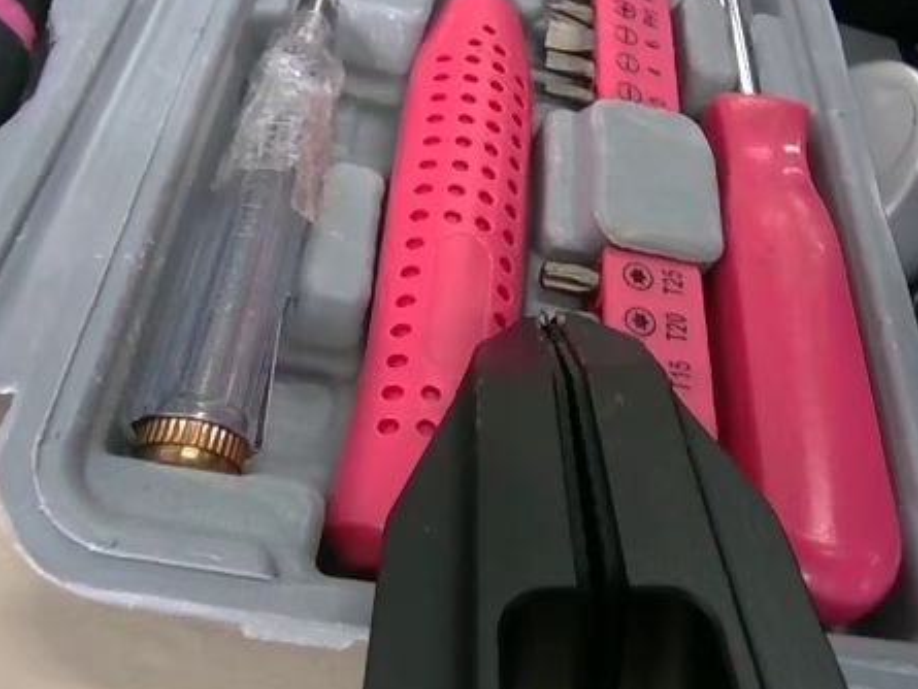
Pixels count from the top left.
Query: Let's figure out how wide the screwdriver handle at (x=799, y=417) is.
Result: 2.1 cm
